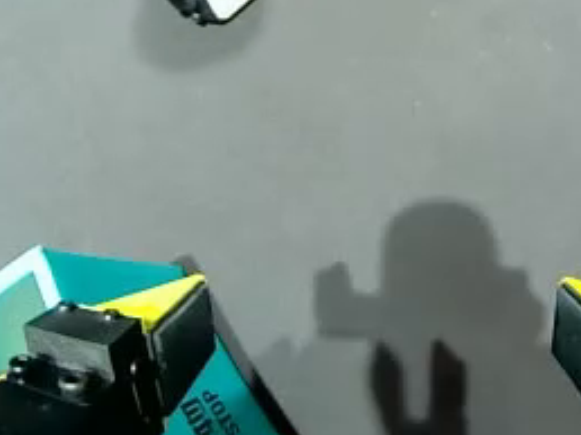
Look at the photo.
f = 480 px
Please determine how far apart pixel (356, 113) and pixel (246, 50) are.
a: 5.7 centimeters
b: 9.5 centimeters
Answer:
b
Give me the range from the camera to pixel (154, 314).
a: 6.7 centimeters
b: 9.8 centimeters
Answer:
b
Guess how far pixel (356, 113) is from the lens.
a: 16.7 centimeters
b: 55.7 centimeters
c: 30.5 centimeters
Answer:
c
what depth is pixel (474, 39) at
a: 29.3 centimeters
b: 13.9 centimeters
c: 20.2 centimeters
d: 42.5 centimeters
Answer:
a
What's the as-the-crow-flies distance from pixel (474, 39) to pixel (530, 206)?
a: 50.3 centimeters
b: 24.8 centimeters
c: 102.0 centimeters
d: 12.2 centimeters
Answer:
d
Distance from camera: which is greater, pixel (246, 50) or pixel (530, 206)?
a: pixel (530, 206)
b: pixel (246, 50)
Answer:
b
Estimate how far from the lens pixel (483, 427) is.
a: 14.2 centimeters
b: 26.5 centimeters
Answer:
b
